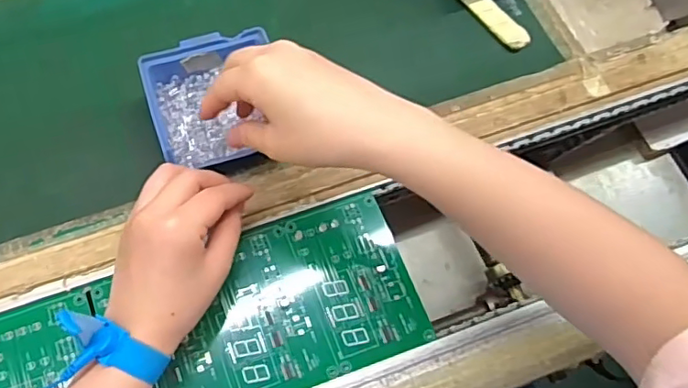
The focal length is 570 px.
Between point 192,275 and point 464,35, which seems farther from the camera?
point 464,35

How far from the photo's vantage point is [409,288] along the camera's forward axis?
439 millimetres

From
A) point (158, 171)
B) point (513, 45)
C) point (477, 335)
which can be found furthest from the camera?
point (513, 45)

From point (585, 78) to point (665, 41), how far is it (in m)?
0.085

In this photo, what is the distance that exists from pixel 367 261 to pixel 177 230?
0.166 meters

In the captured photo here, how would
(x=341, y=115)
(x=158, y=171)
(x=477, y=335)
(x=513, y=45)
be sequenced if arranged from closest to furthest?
(x=341, y=115) < (x=158, y=171) < (x=477, y=335) < (x=513, y=45)

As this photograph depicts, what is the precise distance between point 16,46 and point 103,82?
8.5cm

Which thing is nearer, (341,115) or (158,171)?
(341,115)

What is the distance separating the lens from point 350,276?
0.436 metres

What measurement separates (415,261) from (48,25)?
40.0 cm

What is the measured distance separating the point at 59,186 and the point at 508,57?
1.304 feet

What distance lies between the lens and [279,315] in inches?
16.39

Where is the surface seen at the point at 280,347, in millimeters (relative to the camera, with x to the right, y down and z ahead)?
(-48, 112, 408)

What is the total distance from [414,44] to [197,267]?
299 millimetres

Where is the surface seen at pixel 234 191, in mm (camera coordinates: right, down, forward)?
(-75, -1, 372)

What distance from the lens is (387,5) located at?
0.537 meters

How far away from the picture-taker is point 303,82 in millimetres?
330

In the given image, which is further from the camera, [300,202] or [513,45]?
[513,45]

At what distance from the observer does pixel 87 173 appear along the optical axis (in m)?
0.439

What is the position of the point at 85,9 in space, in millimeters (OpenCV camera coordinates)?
(-231, -163, 485)

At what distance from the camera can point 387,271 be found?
439mm

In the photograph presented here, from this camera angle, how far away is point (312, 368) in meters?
0.407

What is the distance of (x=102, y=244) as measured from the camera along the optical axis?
40.5 cm
